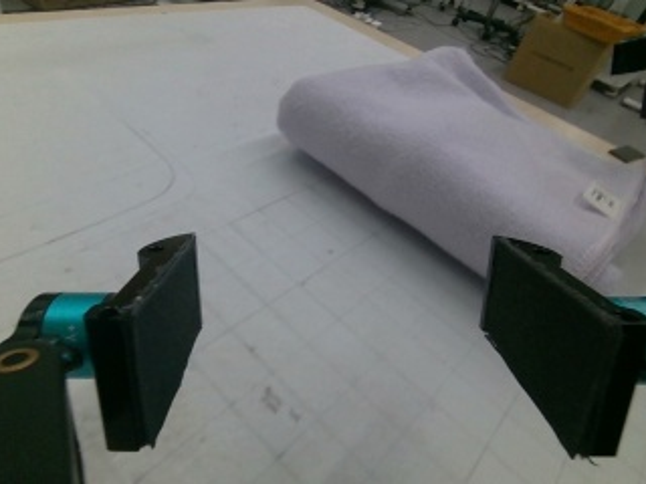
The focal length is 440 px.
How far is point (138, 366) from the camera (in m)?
0.070
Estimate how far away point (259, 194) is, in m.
0.238
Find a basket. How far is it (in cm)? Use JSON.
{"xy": [594, 23], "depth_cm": 222.1}
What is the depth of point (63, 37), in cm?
32.8
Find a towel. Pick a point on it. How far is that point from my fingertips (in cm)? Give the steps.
Where the fingertips would meet: pixel (336, 270), depth: about 11.4 cm
Towel: pixel (410, 126), depth: about 22.8 cm
Ahead = object depth - fingertip depth = 22.8 - 11.4 = 11.4 cm
Right of the fingertips: about 4.9 cm
Down from the fingertips: about -6.8 cm
Total distance = sqrt(ahead^2 + right^2 + down^2) = sqrt(11.4^2 + 4.9^2 + (-6.8)^2) = 14.1 cm
